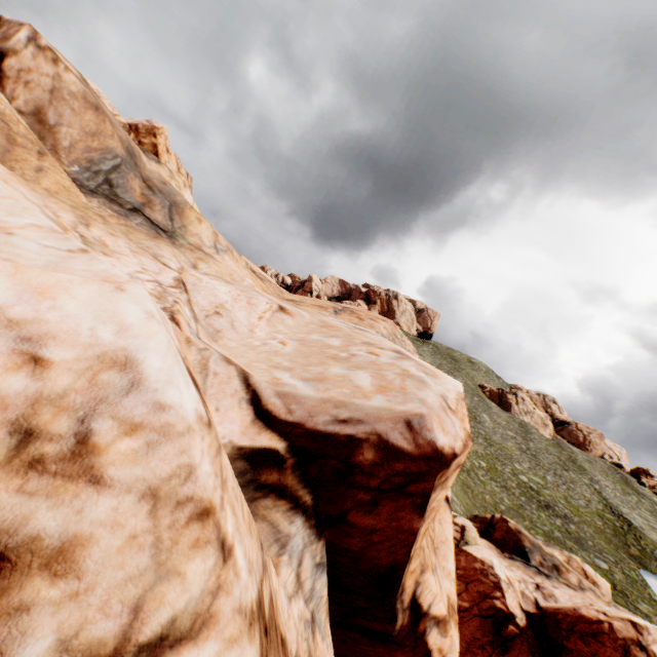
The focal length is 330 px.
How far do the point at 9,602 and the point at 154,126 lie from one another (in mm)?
30576

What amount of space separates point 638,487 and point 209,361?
79291 millimetres

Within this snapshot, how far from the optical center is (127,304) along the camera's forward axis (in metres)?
3.28

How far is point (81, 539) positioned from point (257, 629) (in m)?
1.97

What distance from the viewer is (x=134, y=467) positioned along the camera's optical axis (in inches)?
111

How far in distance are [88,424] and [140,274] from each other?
513cm

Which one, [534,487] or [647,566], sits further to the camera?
[534,487]

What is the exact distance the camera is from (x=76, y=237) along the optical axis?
6477 millimetres

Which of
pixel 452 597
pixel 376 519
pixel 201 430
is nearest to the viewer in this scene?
pixel 201 430

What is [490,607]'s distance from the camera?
17.6 m

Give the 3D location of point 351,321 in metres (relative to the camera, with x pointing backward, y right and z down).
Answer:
(-14.97, 1.05, -0.30)

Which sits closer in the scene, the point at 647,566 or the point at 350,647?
the point at 350,647

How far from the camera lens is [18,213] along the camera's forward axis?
3809 mm

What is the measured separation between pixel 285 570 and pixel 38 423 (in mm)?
4218

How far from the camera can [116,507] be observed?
8.68 feet

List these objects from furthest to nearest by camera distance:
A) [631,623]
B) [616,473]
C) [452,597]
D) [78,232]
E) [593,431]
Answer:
[593,431]
[616,473]
[631,623]
[452,597]
[78,232]

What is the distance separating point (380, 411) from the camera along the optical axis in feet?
20.6

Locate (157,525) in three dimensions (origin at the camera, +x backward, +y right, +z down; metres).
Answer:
(-2.79, -1.45, 1.67)

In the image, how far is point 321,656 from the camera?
502cm

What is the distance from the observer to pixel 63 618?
2.26 m

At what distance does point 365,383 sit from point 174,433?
4581 millimetres

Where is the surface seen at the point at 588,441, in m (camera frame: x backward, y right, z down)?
(-66.75, 52.88, 23.05)

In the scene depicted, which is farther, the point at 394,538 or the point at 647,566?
the point at 647,566
